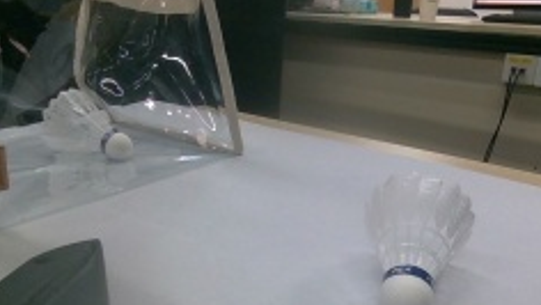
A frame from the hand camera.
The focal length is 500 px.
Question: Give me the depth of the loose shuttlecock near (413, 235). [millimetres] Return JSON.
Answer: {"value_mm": 259}

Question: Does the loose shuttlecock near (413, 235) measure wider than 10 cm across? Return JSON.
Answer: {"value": false}

